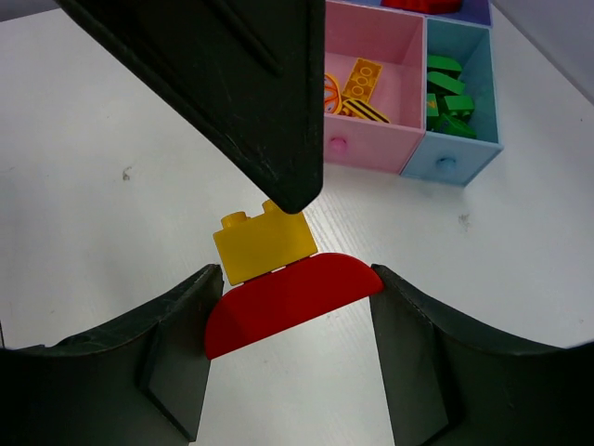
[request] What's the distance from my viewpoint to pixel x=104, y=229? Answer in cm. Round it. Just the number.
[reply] 35
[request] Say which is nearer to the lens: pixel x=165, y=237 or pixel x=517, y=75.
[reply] pixel x=165, y=237
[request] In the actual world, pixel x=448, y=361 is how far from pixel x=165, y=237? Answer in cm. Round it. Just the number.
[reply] 32
